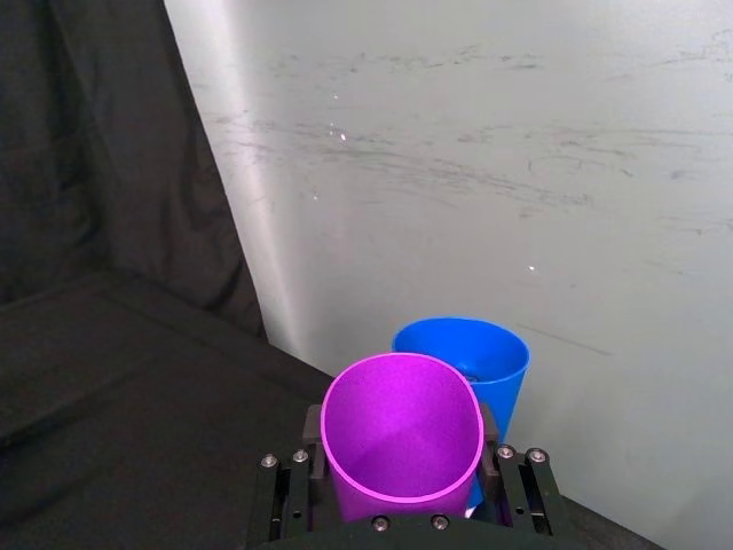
What's the distance between the spot at pixel (479, 29) and the purple cup near (401, 430)? No need to be exact. Spell it out. -> forty-eight centimetres
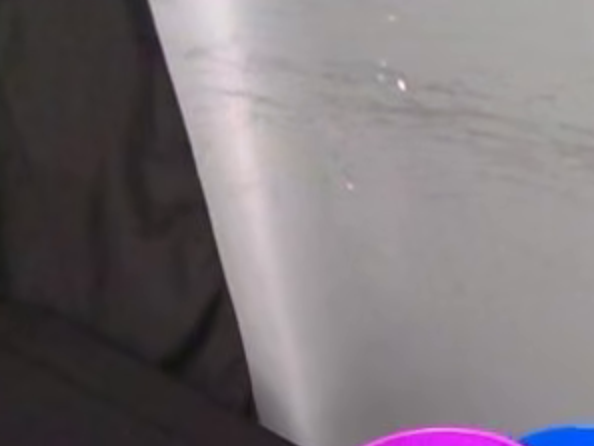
What's the distance between the spot at pixel (299, 315) and the spot at pixel (43, 407)? No need to be exact. Spell it out. -> forty-two centimetres
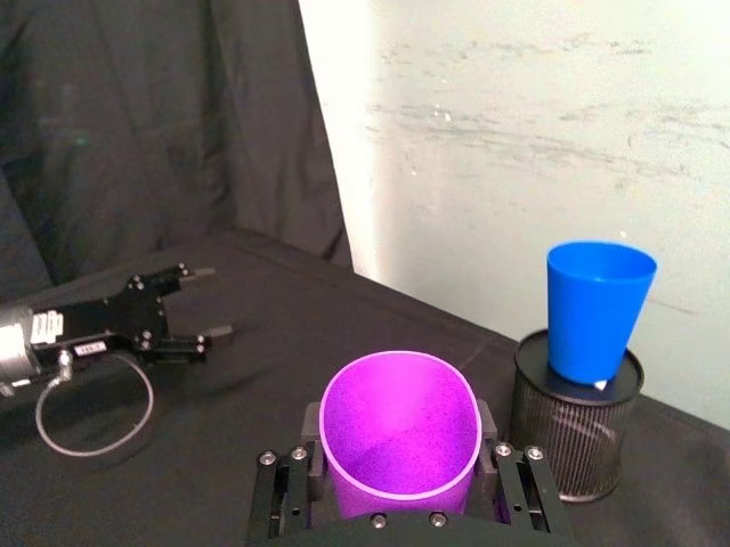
What's the distance between the purple cup near (399, 433) and the spot at pixel (269, 501)? No need to be exact. Spell it out. -> six centimetres
